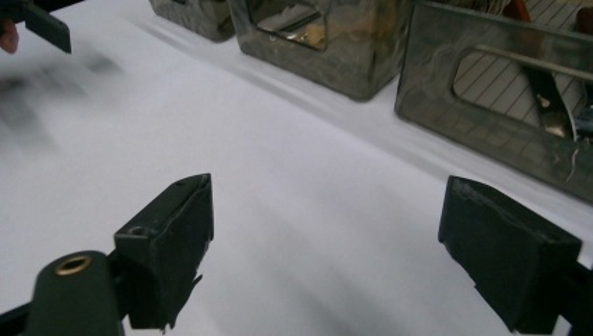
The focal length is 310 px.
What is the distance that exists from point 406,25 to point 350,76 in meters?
0.05

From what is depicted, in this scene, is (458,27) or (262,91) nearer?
(458,27)

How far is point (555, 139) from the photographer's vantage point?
0.474 ft

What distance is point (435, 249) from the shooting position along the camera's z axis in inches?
5.80

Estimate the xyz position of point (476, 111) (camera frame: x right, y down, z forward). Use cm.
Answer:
(9.8, -3.1, 16.5)

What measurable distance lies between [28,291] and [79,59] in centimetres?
27.2

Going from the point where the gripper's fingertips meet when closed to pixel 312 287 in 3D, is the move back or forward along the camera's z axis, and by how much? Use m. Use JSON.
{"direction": "forward", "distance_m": 0.030}

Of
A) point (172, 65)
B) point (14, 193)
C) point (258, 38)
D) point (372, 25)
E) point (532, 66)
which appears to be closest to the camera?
point (532, 66)

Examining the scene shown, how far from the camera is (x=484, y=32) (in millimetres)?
139

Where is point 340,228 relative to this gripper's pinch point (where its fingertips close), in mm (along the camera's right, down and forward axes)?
(15, 26, 49)

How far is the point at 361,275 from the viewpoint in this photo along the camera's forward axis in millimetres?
144

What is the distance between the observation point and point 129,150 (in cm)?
22.3

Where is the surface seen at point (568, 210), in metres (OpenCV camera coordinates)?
(0.138, 0.022, 0.153)

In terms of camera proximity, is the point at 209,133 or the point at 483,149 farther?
the point at 209,133

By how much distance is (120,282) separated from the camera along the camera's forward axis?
62 millimetres

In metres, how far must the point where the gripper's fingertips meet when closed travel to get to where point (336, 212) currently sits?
0.06

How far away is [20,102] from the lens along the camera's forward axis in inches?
11.27

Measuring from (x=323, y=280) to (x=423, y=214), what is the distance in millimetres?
63

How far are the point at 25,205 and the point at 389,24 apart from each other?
265mm

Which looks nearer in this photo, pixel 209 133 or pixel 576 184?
pixel 576 184

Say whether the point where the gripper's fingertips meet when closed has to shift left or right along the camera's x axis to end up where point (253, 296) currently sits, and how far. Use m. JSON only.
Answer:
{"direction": "left", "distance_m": 0.029}

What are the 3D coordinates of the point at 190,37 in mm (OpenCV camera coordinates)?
(-117, -145, 335)

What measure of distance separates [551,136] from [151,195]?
8.74 inches

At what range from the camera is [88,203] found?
0.636 ft

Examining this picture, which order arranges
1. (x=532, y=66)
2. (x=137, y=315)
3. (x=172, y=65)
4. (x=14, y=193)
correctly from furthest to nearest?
(x=172, y=65) > (x=14, y=193) > (x=532, y=66) > (x=137, y=315)

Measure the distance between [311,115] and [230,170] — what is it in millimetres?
72

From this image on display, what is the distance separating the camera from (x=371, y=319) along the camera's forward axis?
13.1 cm
